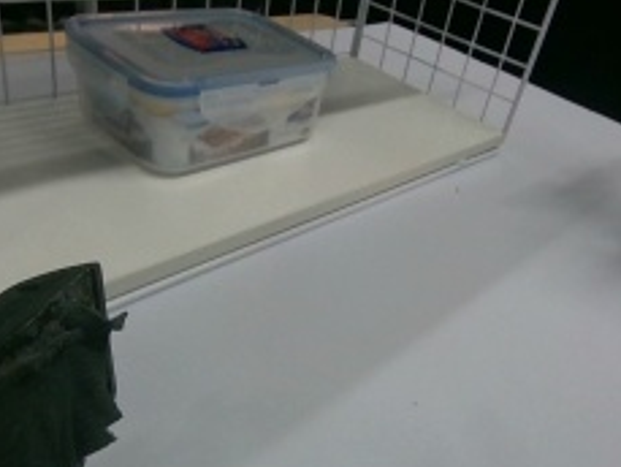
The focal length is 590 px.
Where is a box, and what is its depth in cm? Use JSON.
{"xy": [199, 85], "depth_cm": 26.4}
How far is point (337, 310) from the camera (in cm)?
26.1
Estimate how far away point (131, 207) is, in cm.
26.6
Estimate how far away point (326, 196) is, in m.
0.311
